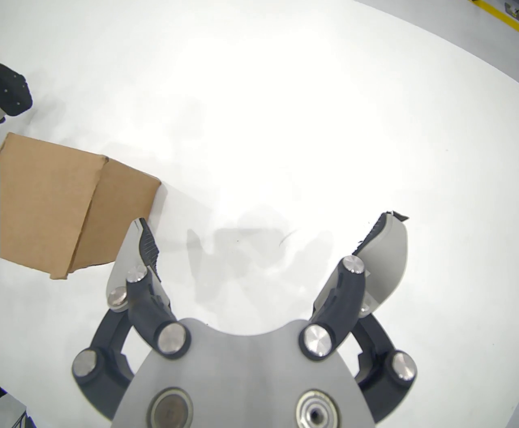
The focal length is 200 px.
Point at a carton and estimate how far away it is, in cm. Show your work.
Position in the image: (61, 202)
Endpoints: (52, 279), (84, 151)
Apparent span = √((84 - 52)² + (279 - 151)²) = 132 px
Physical span ≈ 8.3 cm
Distance from the camera = focal length × physical span / apparent span = 200 × 8.3 / 132 = 12.6 cm
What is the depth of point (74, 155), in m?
0.121
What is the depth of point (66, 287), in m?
0.195
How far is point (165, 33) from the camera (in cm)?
21.7
